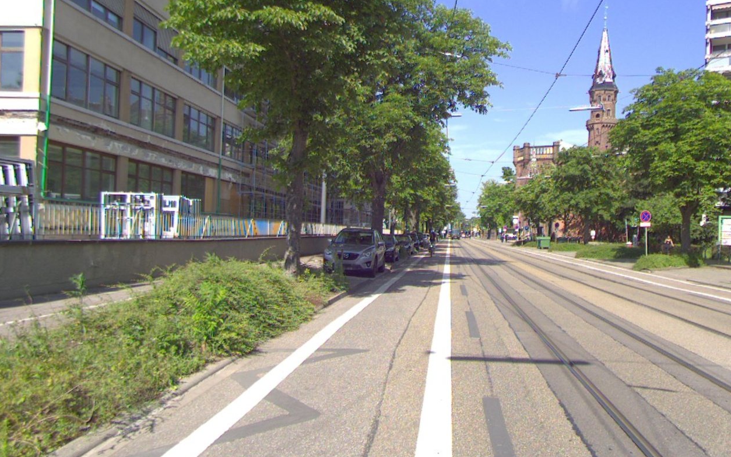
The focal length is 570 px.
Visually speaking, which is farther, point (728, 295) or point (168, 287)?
point (728, 295)

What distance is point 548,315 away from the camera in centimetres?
965

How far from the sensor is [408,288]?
13.7m

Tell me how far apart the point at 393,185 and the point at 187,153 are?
43.4 feet

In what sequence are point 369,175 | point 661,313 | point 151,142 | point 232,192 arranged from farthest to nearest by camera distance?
point 232,192 → point 151,142 → point 369,175 → point 661,313

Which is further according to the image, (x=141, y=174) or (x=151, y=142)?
(x=141, y=174)

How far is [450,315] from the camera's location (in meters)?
9.39

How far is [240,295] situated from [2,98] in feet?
68.4

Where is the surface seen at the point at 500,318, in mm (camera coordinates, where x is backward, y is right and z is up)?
(-9186, 2197, -1404)

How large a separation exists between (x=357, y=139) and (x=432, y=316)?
15.7m

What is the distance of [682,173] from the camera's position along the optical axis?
28598mm

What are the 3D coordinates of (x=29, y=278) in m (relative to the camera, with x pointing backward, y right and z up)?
(-10.87, -6.07, -0.86)

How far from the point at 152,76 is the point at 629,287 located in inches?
1088

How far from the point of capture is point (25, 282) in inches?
423

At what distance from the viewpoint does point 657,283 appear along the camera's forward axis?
16441 millimetres

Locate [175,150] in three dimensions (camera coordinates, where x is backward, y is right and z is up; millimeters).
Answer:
(-35674, -11467, 4534)

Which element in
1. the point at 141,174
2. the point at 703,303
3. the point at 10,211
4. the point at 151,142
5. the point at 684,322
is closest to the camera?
the point at 684,322

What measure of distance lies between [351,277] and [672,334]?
9.37m

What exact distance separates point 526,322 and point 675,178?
24.2m

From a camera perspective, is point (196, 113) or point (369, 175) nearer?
point (369, 175)

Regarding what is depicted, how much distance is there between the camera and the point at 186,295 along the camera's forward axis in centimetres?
741

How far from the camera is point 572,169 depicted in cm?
5705

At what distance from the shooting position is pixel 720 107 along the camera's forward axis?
1095 inches
